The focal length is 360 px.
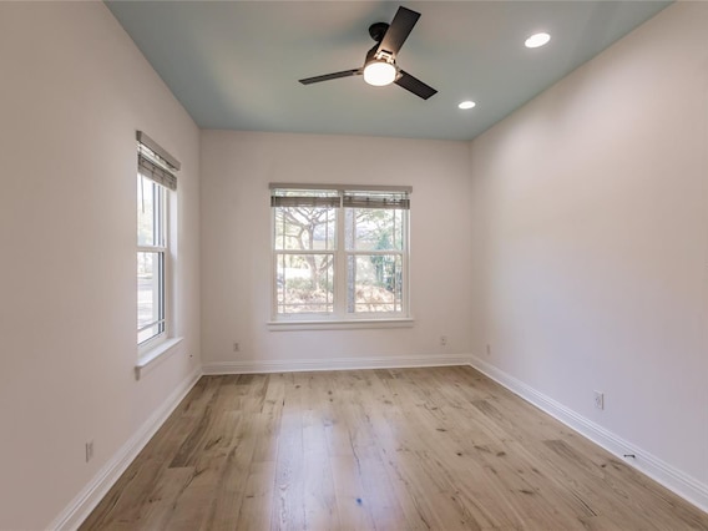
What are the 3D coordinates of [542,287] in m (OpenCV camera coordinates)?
(1.70, 0.20, 3.28)

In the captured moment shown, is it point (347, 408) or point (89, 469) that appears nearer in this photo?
point (89, 469)

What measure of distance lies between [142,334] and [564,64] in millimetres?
3879

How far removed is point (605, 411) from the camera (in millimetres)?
2579

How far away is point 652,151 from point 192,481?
11.3 feet

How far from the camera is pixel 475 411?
320 cm

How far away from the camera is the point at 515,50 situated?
2566mm

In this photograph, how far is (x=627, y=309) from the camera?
2415 mm

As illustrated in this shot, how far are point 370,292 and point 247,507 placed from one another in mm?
2911

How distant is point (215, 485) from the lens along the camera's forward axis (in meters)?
2.12

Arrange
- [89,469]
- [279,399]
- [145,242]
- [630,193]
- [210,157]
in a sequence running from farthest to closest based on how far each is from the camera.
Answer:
[210,157], [279,399], [145,242], [630,193], [89,469]

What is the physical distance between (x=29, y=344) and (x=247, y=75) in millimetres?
2352

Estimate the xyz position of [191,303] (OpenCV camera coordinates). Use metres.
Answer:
(-1.70, 0.40, 3.79)

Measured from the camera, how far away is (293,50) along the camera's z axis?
2.55 m

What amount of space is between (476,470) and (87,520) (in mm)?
2169

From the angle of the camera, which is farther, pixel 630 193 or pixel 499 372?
pixel 499 372

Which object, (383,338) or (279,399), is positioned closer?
(279,399)

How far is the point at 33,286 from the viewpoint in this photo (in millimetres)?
1538

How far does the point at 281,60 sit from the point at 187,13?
0.69 meters

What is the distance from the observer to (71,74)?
1.81 metres

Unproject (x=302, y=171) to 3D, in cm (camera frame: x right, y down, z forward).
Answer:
(-61, -111, 427)

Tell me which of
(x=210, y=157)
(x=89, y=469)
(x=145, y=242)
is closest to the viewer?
(x=89, y=469)

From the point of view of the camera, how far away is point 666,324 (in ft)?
7.08
